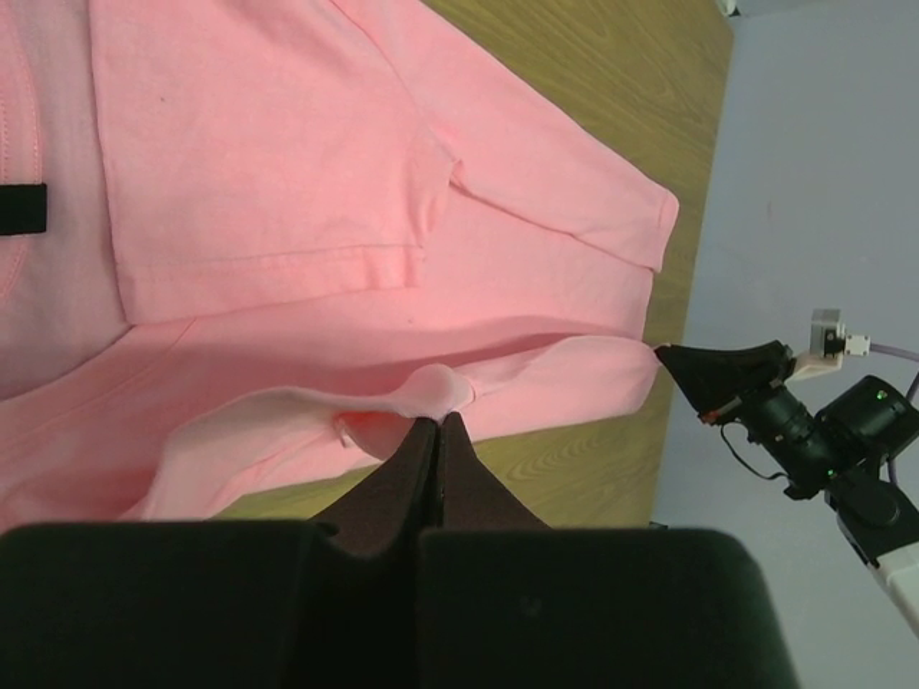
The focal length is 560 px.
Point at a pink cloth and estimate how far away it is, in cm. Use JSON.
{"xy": [302, 151], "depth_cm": 26.1}
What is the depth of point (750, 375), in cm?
56.4
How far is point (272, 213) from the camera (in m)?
0.255
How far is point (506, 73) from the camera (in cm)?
36.5
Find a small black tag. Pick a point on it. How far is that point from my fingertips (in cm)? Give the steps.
Where the fingertips would meet: pixel (441, 414), depth ≈ 14.9 cm
Small black tag: pixel (23, 201), depth ≈ 18.3 cm
Forward = object depth − fingertip depth = 18.3 − 14.9 = 3.4 cm
Right of the fingertips ≈ -14.0 cm
Down from the fingertips ≈ -6.6 cm
Distance = √(forward² + right² + down²) = √(3.4² + (-14.0)² + (-6.6)²) = 15.8 cm
